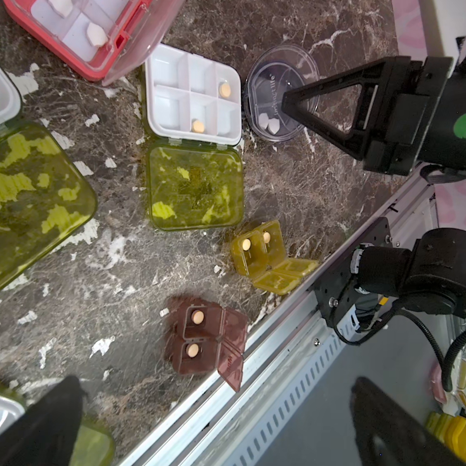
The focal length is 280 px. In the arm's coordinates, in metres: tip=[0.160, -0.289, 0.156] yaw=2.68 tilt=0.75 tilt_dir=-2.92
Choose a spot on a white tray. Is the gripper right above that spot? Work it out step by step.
White tray: pixel (184, 78)
Spot straight below the gripper: (103, 300)
Error right in the image: about 0.062 m
Error up in the image: about 0.168 m
Image right, in the arm's axes = (cos(yaw), sin(yaw)) = (cos(2.68), sin(2.68)) = (-0.895, 0.445)
Image up, in the arm's axes = (-sin(yaw), cos(yaw)) = (-0.445, -0.895)
Move = error right * image right + error up * image up = 0.062 * (-0.895, 0.445) + 0.168 * (-0.445, -0.895) = (-0.130, -0.123) m
New position = tip + move = (0.160, -0.289) + (-0.130, -0.123) = (0.030, -0.412) m
Length of the move = sqrt((-0.130)^2 + (-0.123)^2) = 0.179 m
Lined up (within 0.02 m)? 0.179 >= 0.02, so no
